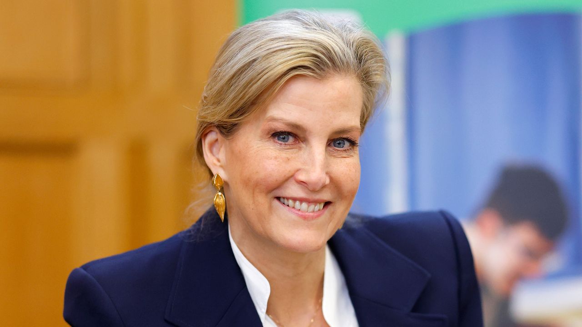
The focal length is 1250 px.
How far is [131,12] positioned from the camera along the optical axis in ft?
14.4

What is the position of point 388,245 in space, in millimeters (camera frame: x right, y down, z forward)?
(284, 239, 3656)

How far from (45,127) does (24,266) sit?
0.48 metres

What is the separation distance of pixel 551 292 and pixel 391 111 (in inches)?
36.7

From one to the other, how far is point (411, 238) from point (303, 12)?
0.92 meters

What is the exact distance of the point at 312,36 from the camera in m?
2.79

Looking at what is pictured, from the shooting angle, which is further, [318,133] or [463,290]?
[463,290]

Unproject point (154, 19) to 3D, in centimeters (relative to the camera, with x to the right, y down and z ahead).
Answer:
(-48, -51, 443)

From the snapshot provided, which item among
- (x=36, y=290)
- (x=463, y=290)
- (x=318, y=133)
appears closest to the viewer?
(x=318, y=133)

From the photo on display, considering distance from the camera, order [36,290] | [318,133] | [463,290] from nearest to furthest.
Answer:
1. [318,133]
2. [463,290]
3. [36,290]

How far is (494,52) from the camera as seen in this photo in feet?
15.7

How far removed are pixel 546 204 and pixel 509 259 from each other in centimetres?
26

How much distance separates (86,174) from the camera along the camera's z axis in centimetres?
433

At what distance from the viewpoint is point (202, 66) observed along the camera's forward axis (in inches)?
178

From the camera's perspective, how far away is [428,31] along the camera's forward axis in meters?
4.83

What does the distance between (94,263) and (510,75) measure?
7.32 feet

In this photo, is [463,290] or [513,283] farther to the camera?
[513,283]

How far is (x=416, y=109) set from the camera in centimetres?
482

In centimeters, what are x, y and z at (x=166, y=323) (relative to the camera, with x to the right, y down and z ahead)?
(-29, 37, 293)

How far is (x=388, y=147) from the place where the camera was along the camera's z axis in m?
4.87

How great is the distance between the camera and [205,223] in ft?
11.0

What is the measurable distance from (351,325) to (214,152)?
0.62 meters

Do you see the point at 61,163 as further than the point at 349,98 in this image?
Yes
